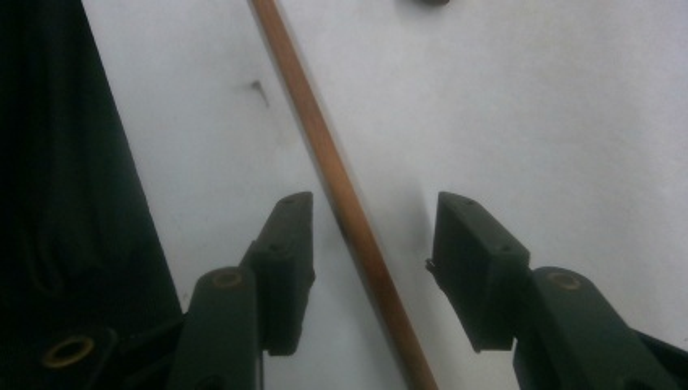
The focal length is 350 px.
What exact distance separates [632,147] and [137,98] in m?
0.165

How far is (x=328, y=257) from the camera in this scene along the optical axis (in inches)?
4.62

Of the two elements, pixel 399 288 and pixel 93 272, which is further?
pixel 93 272

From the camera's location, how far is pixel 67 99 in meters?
0.158

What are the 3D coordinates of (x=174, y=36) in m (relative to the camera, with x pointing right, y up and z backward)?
(-0.054, 0.051, -0.112)

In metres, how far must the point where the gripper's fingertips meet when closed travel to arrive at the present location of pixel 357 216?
0.006

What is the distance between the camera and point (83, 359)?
0.052 meters

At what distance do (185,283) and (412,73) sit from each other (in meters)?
0.102

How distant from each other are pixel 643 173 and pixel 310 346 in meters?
0.127

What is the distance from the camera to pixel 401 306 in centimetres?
11.8

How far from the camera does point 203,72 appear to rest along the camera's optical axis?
0.372ft

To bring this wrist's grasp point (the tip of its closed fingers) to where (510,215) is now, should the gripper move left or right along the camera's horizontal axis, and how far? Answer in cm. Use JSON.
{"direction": "right", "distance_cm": 4.7}

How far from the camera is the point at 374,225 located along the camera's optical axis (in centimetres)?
11.7

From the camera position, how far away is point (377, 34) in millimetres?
114

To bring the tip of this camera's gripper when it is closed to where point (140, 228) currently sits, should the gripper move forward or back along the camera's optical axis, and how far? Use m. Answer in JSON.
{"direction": "forward", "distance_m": 0.078}

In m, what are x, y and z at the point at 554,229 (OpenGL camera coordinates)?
(0.072, -0.011, -0.119)

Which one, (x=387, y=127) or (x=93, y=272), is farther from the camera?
(x=93, y=272)

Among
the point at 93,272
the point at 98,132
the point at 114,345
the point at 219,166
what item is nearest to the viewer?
the point at 114,345

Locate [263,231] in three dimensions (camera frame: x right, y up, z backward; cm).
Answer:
(-1.8, -0.8, -7.9)

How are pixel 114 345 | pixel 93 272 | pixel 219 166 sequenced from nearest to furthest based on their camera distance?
pixel 114 345, pixel 219 166, pixel 93 272

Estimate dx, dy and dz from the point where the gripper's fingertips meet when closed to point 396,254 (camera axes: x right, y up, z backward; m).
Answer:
(0.009, -0.011, -0.005)

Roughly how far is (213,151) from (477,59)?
9.2 centimetres

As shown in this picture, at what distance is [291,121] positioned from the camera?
0.115m

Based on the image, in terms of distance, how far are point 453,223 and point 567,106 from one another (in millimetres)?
69

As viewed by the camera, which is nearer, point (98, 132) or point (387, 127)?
point (387, 127)

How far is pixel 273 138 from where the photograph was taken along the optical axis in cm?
11.5
